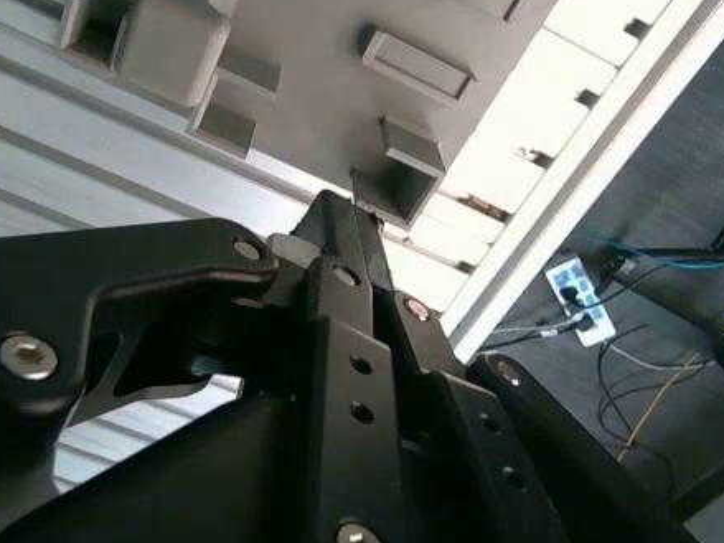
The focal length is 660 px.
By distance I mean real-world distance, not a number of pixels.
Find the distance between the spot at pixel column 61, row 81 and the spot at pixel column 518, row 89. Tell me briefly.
They're about 0.245 m apart.
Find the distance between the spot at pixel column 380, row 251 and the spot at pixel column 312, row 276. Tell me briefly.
They're about 0.034 m apart.
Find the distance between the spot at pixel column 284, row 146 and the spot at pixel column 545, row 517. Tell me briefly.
They're about 0.297 m apart.
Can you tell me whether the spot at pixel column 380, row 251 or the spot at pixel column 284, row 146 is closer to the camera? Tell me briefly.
The spot at pixel column 380, row 251 sits closer.
